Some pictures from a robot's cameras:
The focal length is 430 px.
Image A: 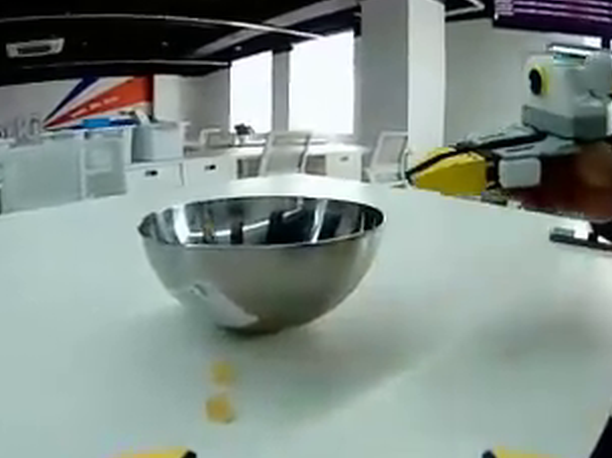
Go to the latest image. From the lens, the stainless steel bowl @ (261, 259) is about 0.9 ft away.
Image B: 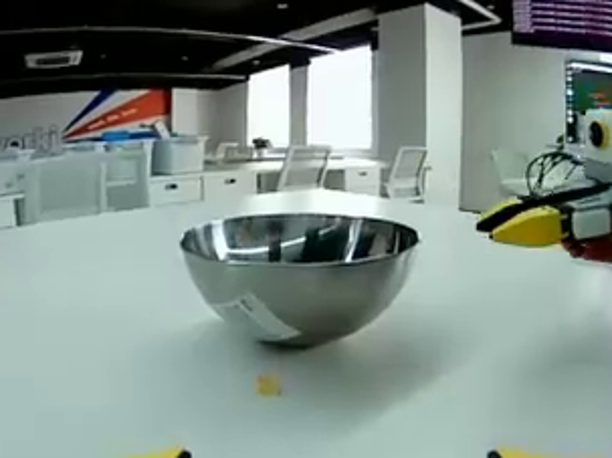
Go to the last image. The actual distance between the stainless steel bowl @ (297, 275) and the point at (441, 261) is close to 1.3 ft.
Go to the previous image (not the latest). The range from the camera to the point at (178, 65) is 21.3 ft.
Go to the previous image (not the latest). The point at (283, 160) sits 9.8 ft from the camera.
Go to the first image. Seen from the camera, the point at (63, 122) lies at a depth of 21.3 ft.
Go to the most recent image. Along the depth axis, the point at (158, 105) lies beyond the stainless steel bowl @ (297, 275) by 21.7 ft.
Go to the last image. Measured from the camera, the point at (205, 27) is 16.9 ft away.
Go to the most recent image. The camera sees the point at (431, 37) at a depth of 13.7 ft.
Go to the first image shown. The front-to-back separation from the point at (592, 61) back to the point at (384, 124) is 14.2 ft.
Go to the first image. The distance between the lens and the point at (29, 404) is 0.7 ft.
